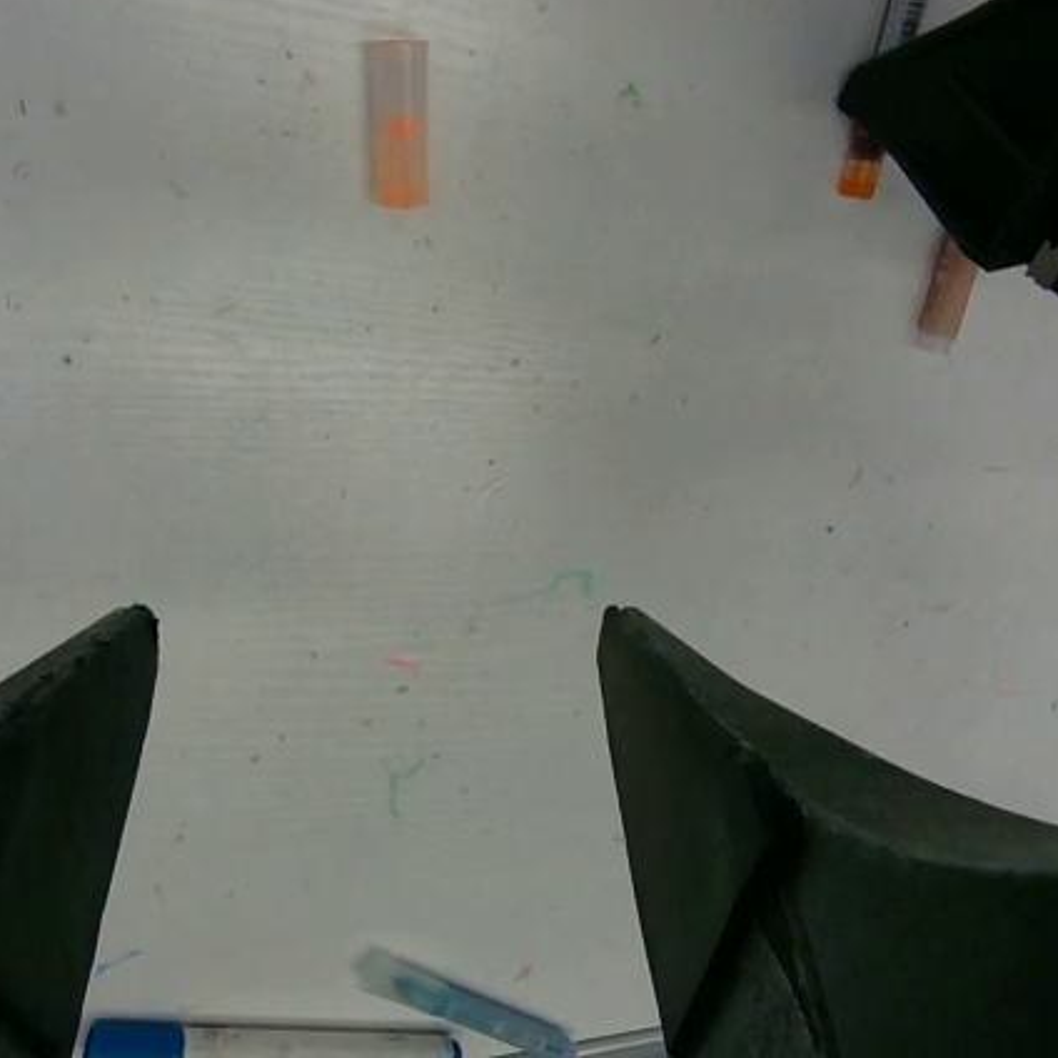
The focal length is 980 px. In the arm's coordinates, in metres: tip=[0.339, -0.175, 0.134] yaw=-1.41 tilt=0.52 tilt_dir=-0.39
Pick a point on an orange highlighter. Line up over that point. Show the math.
Orange highlighter: at (393, 61)
Where the gripper would land: (272, 380)
Offset right in the picture ≈ 0.033 m
Offset up in the picture ≈ 0.079 m
Picture right, in the arm's axes = (cos(yaw), sin(yaw)) = (cos(-1.41), sin(-1.41)) = (0.160, -0.987)
Picture up, in the arm's axes = (-sin(yaw), cos(yaw)) = (0.987, 0.160)
Move = offset right × picture right + offset up × picture up = 0.033 × (0.160, -0.987) + 0.079 × (0.987, 0.160) = (0.083, -0.020) m
New position = tip + move = (0.339, -0.175) + (0.083, -0.020) = (0.422, -0.195) m
Distance to move = √(0.083² + (-0.020)²) = 0.085 m
Lined up to begin with (within 0.02 m)? 0.085 ≥ 0.02, so no
